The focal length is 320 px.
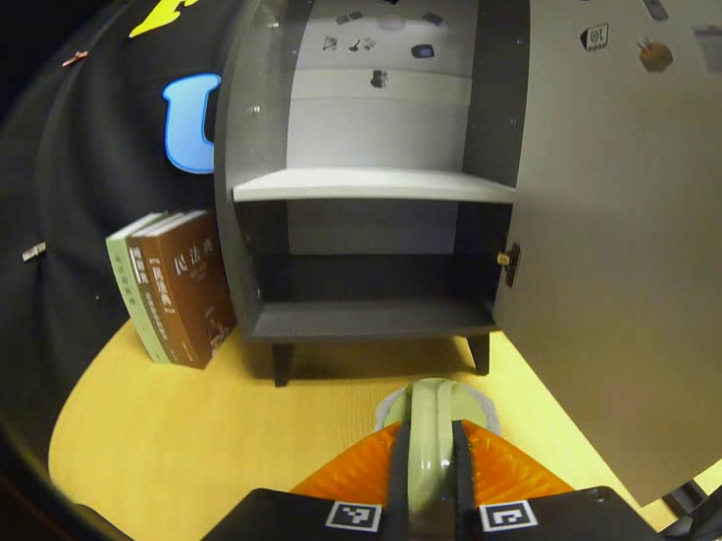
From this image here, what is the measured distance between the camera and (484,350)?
0.447 meters

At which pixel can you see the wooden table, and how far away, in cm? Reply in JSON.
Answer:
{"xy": [196, 429], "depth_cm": 36.4}

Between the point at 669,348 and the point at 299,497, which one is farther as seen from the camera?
the point at 669,348

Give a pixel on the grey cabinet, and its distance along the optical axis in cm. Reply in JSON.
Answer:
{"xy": [265, 214], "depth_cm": 47.2}

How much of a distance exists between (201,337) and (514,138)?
0.620 m

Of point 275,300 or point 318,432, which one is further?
point 275,300

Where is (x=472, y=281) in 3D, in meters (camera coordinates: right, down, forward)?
(0.185, 0.021, 0.498)

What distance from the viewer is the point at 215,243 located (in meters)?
0.560

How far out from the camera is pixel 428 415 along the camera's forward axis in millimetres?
125

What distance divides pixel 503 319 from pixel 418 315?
116mm

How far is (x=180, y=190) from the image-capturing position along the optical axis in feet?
2.289

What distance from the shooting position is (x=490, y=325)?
0.389m

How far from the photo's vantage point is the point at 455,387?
15.5 centimetres

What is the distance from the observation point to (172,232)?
430 mm

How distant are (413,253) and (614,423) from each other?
50.9cm

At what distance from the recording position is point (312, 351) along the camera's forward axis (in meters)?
0.544

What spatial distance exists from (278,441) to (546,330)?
0.375 m

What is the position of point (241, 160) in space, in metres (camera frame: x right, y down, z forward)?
(-0.159, -0.156, 0.360)
